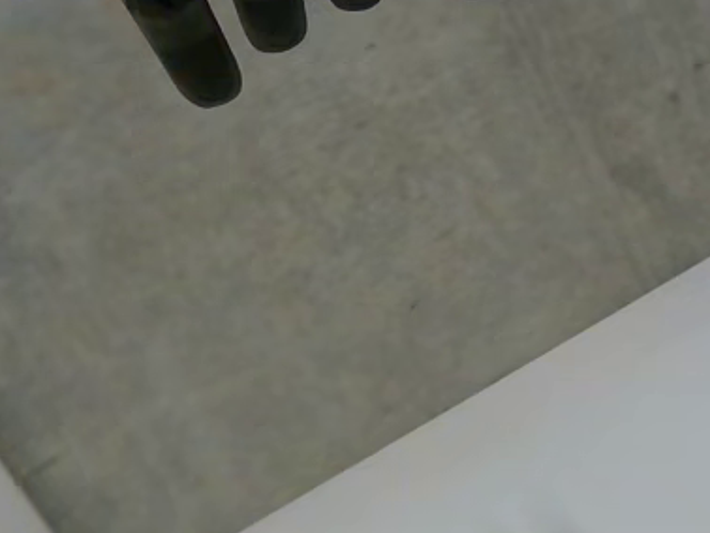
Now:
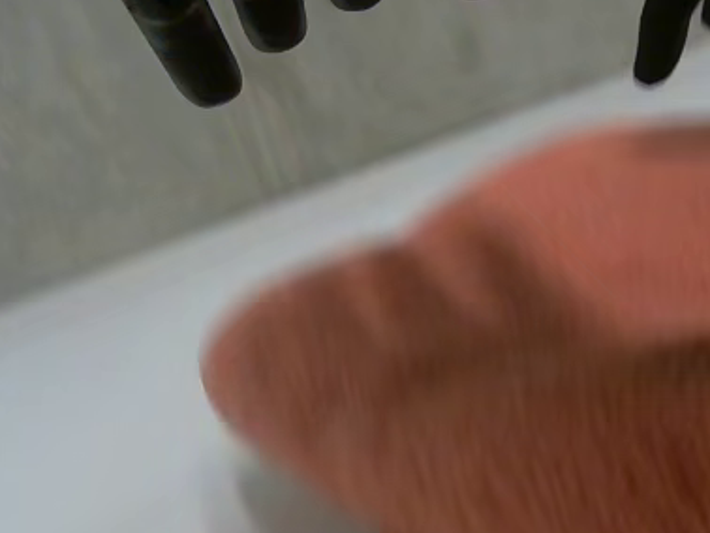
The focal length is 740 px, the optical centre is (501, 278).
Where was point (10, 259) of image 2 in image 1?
[450, 368]
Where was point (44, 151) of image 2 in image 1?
[468, 274]
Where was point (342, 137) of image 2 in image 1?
[701, 222]
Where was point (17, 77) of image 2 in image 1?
[446, 217]
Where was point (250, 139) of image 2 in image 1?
[624, 237]
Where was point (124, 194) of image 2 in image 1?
[530, 300]
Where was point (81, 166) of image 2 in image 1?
[496, 282]
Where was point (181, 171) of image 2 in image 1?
[571, 274]
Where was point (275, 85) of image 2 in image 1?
[639, 186]
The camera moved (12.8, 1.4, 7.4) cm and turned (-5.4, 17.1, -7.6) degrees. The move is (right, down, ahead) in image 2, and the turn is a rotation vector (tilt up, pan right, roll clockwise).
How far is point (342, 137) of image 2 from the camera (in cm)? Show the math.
Match in image 1: (701, 222)
Lens distortion: small
Corrected for the turn = (701, 222) rotated by (5.4, -17.1, 7.6) degrees = (487, 166)
Shift in x = 487 - 342 = 145 px
Pixels from centre = 487 - 501 = -14 px
Depth = (focal length * move right - pixels from centre * move ahead) / shift = (740 * 12.8 - (-14) * 7.4) / 145 = (9472 - (-103.6)) / 145 = 9575.6 / 145 = 66.0 cm
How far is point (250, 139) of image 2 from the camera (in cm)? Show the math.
Match in image 1: (624, 237)
Lens distortion: small
Corrected for the turn = (624, 237) rotated by (5.4, -17.1, 7.6) degrees = (411, 169)
Shift in x = 411 - 250 = 161 px
Pixels from centre = 411 - 501 = -90 px
Depth = (focal length * move right - pixels from centre * move ahead) / shift = (740 * 12.8 - (-90) * 7.4) / 161 = (9472 - (-666)) / 161 = 10138 / 161 = 63.0 cm
